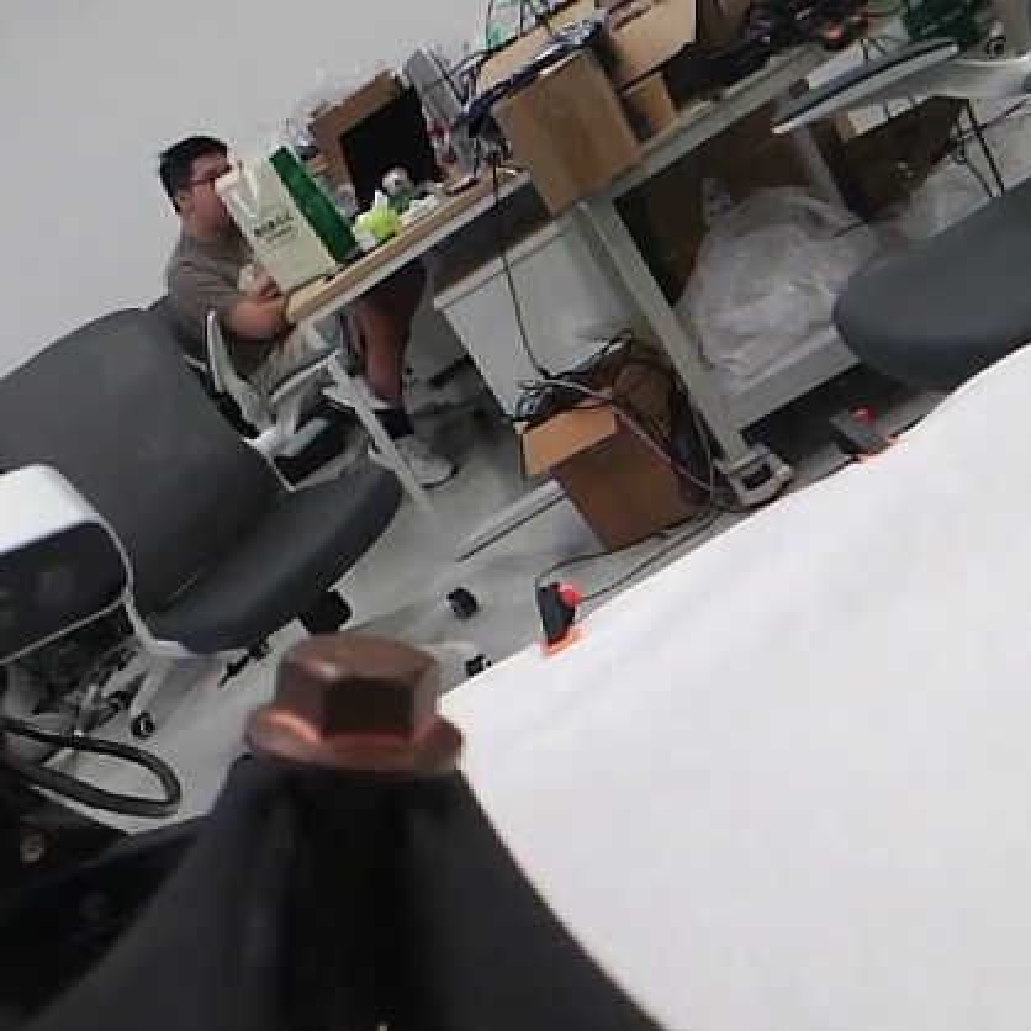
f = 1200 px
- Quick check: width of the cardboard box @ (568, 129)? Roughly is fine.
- about 17 cm
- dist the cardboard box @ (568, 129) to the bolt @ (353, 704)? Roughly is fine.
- about 188 cm
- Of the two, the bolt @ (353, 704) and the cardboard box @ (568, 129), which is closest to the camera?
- the bolt
